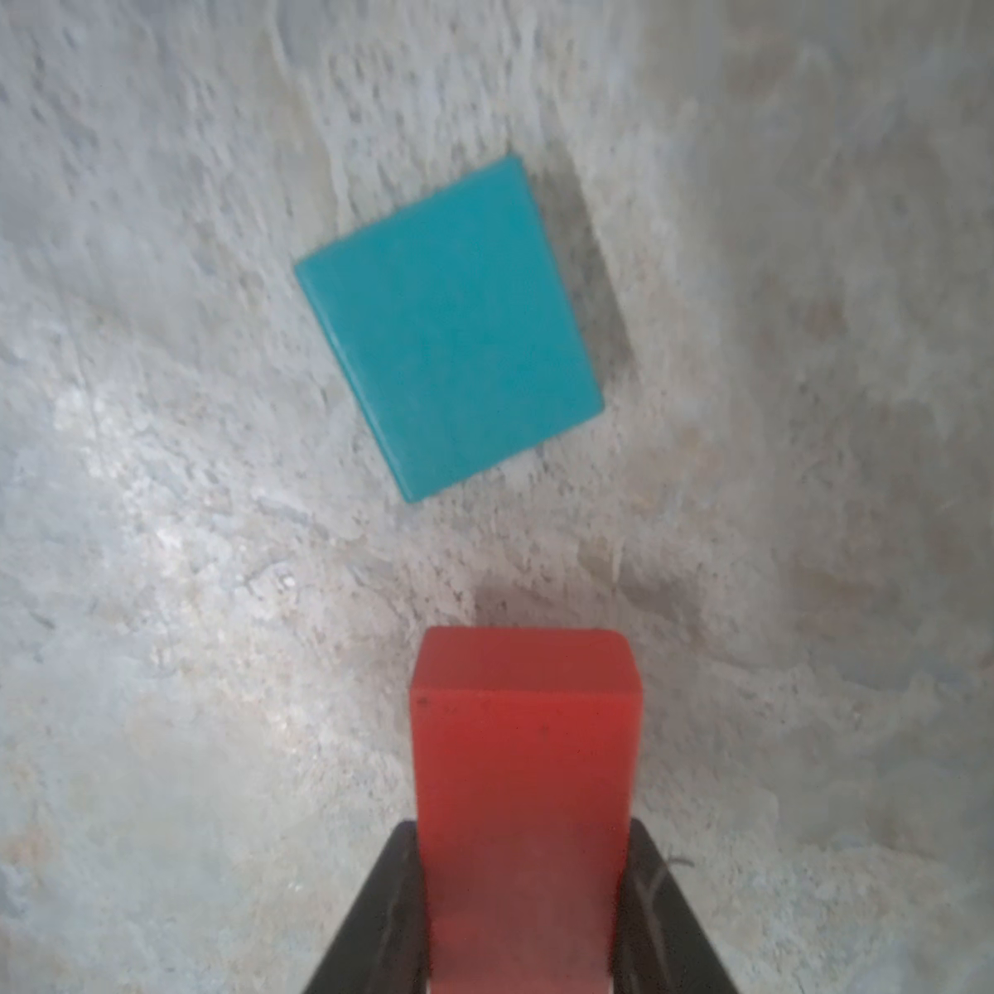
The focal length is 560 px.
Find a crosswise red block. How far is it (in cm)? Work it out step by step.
Location: (523, 698)
Edges: (417, 810), (629, 810)
Size in pixels = 629 - 417 = 212 px
Real size ≈ 3.0 cm
Depth = focal length * real size / size in pixels = 560 * 3.0 / 212 = 7.9 cm
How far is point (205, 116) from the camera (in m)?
0.076
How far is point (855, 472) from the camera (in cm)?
9.8
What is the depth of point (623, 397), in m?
0.090
